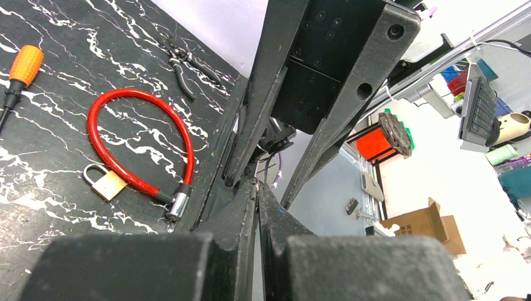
The way the brass padlock near (x=109, y=185) must go, vertically in the frame, to land at the orange screwdriver near (x=28, y=59) is up.
From the camera's view, relative to the orange screwdriver near (x=28, y=59), the brass padlock near (x=109, y=185) is on the right.
